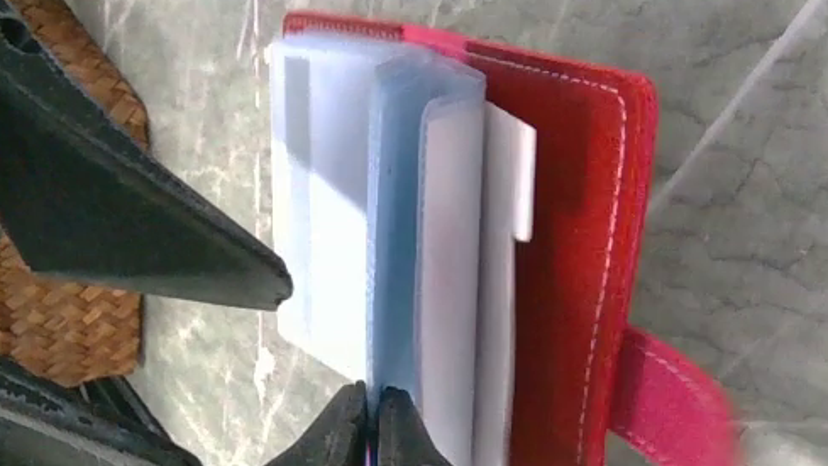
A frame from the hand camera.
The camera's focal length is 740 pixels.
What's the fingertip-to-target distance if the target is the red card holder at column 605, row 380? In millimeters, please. 49 millimeters
